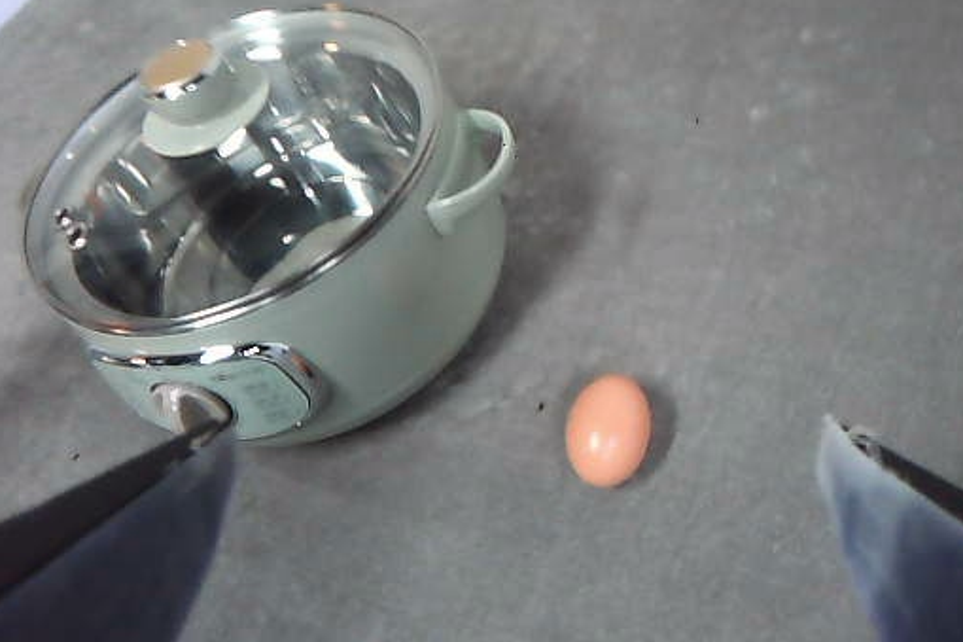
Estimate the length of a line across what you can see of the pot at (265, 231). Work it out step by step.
Real span ≈ 23.3 cm
Edges: (115, 390), (436, 69)
Span in pixels = √((436 − 115)² + (390 − 69)²) = 454 px
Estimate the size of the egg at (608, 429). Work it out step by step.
Real span ≈ 5.5 cm
Edges: (608, 375), (608, 485)
Span in pixels = 485 − 375 = 110 px
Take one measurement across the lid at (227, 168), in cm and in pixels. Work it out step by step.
Real span ≈ 23.1 cm
Edges: (31, 267), (432, 66)
Span in pixels = √((432 − 31)² + (267 − 66)²) = 449 px
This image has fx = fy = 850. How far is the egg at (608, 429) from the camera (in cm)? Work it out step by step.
Depth = focal length × real span / span in pixels = 850 × 5.5 / 110 = 42.5 cm
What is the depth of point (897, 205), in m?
0.494
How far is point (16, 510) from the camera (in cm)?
51.6
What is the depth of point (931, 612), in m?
0.105
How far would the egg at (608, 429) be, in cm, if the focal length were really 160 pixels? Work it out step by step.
Depth = focal length × real span / span in pixels = 160 × 5.5 / 110 = 8.0 cm
